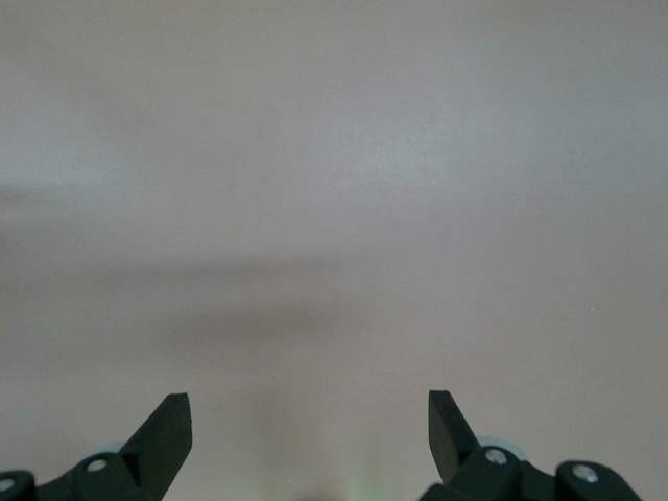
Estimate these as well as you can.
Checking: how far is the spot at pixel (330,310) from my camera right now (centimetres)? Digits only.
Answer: 66.2
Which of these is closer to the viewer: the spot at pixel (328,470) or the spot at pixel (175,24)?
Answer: spot at pixel (175,24)
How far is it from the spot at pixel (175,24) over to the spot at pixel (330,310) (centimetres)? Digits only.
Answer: 50.1
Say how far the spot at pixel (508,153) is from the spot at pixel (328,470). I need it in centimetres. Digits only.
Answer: 60.7
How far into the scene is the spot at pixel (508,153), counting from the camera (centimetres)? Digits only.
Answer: 61.6
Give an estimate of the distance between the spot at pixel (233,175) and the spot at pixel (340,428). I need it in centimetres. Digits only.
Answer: 45.9
